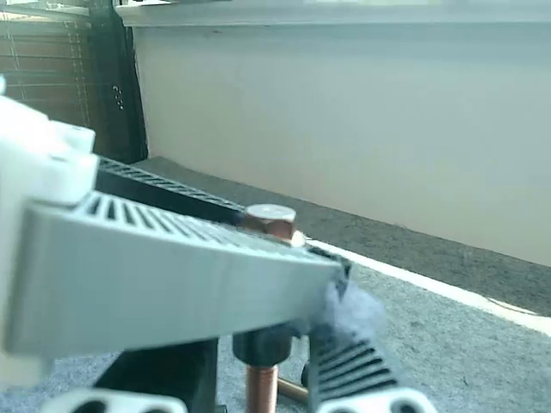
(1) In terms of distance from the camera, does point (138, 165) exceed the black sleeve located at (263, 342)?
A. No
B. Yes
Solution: B
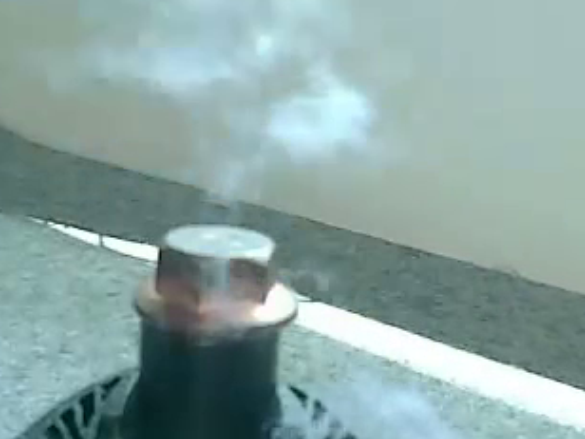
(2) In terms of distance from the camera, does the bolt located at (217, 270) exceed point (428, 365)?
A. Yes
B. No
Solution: B
